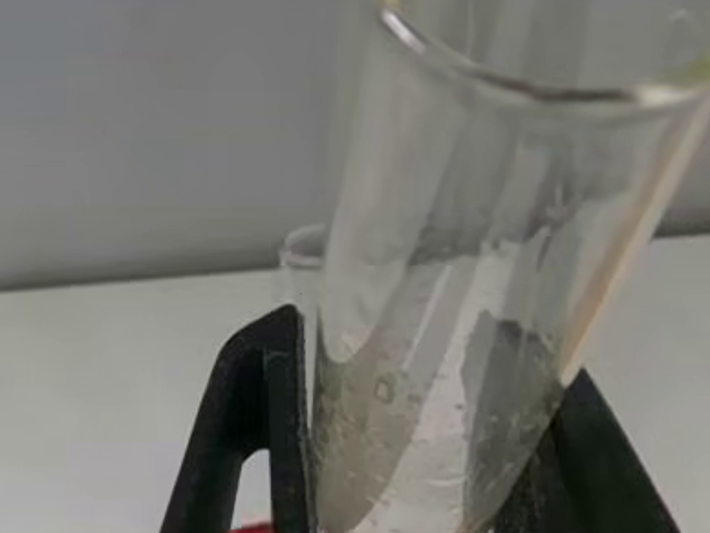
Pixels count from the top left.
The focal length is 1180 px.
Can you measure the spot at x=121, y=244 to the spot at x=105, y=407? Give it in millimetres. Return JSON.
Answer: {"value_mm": 57}
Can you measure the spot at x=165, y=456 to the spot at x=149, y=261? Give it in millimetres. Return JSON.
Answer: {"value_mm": 75}
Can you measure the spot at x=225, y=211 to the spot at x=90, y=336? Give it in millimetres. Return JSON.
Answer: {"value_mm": 64}
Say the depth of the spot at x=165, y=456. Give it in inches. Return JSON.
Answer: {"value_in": 14.7}
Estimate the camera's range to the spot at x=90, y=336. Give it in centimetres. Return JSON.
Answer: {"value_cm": 40.2}
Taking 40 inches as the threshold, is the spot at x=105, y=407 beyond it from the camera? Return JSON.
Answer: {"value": false}
